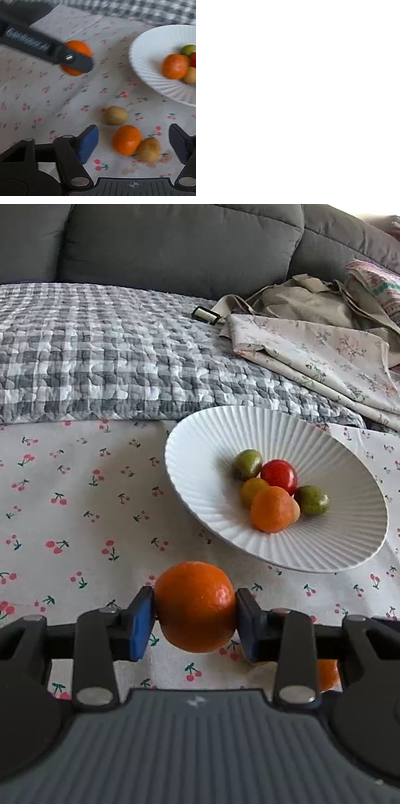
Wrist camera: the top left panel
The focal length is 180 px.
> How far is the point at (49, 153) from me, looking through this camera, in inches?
around 3.5 in
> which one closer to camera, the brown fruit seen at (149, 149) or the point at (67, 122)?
the brown fruit seen at (149, 149)
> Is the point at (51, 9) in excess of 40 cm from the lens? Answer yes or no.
yes
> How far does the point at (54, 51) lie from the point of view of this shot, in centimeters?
around 13.0 cm
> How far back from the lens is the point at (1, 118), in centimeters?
around 26.9 cm
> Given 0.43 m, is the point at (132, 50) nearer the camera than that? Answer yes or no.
yes
